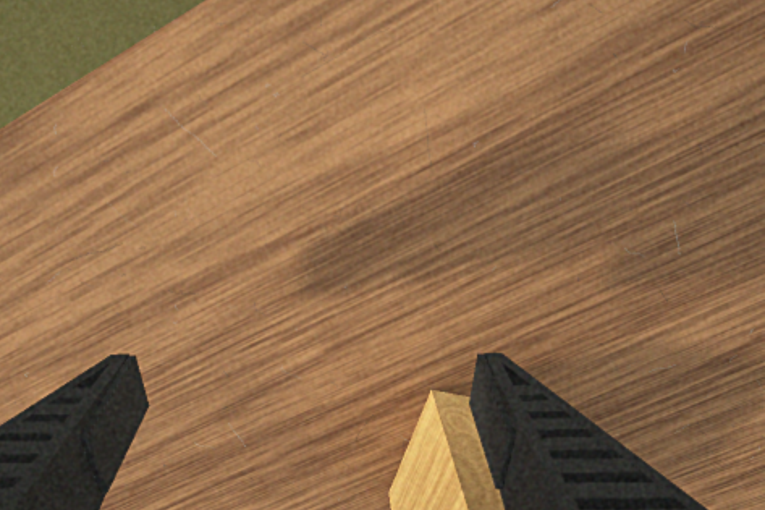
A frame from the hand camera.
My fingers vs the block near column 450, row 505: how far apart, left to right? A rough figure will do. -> right by 4 centimeters
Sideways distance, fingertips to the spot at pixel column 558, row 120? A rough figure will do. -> right by 7 centimeters
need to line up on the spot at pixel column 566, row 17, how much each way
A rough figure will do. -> right by 6 centimeters, up by 8 centimeters
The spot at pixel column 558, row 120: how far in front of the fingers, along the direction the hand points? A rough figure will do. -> 4 centimeters
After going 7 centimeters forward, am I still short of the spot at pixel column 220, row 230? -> no
